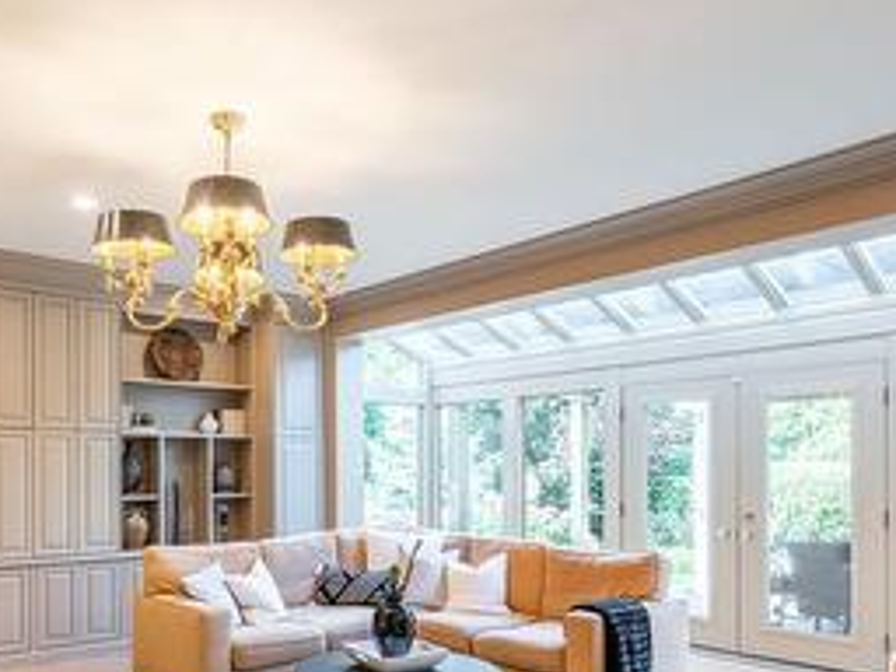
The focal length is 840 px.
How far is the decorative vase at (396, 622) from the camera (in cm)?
372.5
